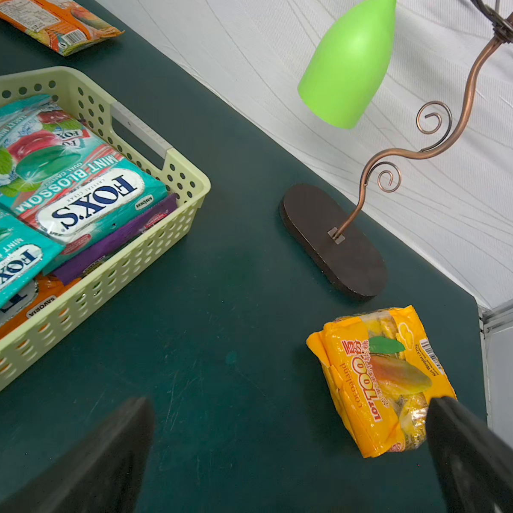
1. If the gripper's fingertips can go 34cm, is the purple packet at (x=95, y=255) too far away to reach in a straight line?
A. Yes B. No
B.
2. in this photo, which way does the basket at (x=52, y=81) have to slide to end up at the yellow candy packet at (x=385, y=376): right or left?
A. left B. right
B.
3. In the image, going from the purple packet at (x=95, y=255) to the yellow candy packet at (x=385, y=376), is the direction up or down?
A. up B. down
B.
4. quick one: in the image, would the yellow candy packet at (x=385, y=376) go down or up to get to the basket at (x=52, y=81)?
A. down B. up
B.
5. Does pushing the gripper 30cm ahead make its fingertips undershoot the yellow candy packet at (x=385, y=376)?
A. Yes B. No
B.
